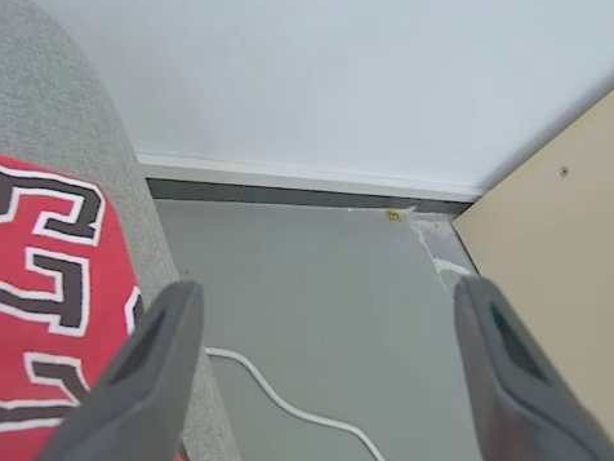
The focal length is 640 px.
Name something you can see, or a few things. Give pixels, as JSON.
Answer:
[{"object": "white cable", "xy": [363, 438]}]

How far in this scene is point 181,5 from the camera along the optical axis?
0.52m

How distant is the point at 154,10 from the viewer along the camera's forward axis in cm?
51.8

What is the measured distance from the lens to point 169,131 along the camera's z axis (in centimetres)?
62.6

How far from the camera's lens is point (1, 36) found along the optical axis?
1.060 ft

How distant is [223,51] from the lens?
0.57 metres

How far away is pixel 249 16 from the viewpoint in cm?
54.8
